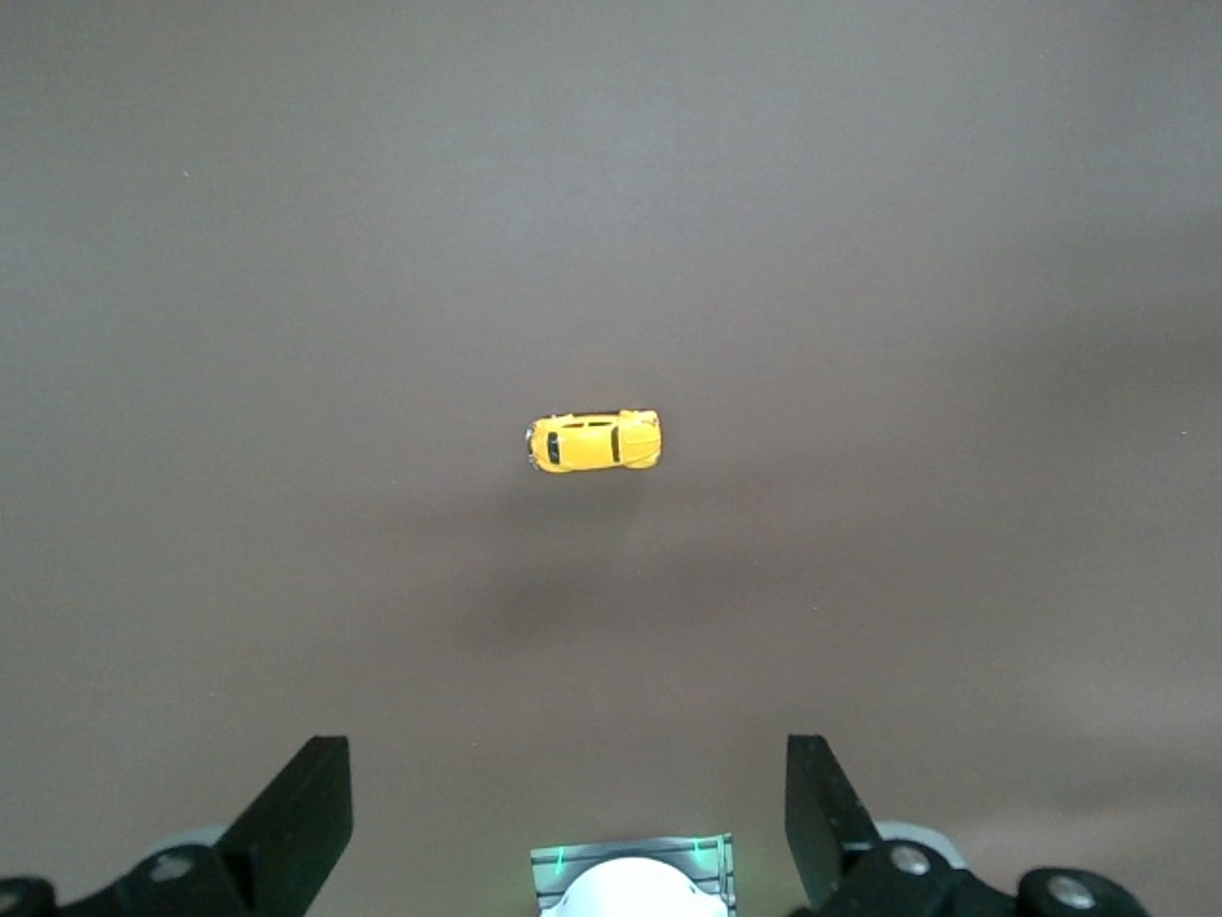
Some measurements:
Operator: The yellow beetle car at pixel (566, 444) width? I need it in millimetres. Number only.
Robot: 45
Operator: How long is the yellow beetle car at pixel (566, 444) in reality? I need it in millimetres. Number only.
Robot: 108
